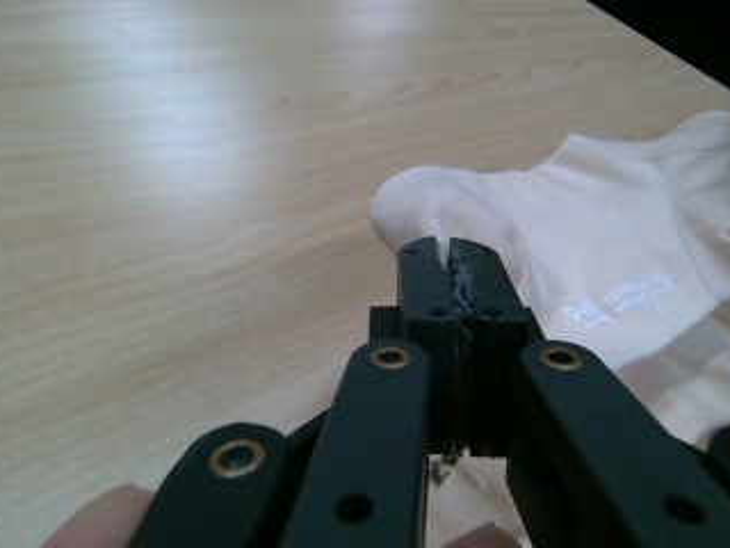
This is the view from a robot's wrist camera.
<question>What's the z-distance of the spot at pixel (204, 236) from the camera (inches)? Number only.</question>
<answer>8.4</answer>
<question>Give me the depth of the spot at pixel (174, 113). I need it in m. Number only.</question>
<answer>0.268</answer>
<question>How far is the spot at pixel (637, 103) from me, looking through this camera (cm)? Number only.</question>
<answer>38.6</answer>
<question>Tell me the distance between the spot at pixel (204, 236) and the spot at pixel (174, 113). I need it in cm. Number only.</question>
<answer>9.3</answer>
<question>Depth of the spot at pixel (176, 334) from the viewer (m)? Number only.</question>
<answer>0.182</answer>
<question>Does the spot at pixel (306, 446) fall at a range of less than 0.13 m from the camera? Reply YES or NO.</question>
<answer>YES.</answer>
